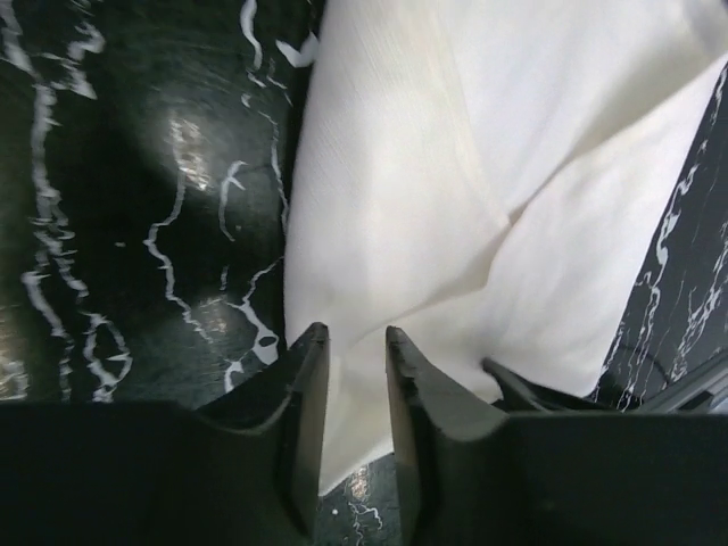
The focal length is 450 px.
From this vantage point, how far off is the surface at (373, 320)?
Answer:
0.187 m
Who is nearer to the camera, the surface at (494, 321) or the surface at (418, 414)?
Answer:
The surface at (418, 414)
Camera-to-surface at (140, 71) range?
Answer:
0.124 m
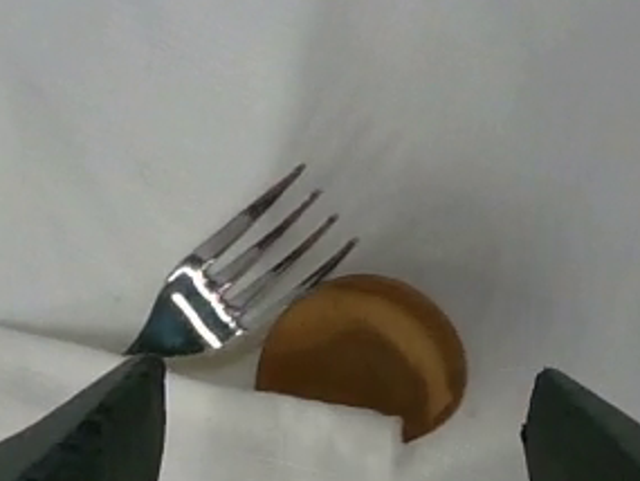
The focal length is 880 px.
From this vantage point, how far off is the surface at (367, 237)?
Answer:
0.196 m
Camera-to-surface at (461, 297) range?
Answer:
0.192 m
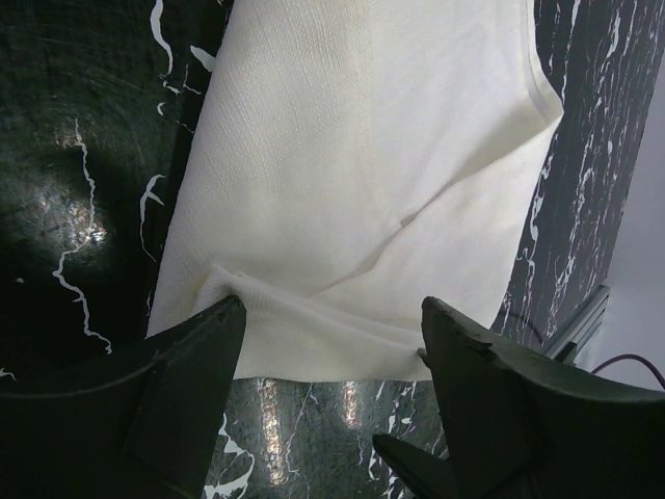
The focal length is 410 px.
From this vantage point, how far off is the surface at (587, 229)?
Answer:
0.517 m
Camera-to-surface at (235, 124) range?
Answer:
0.130 m
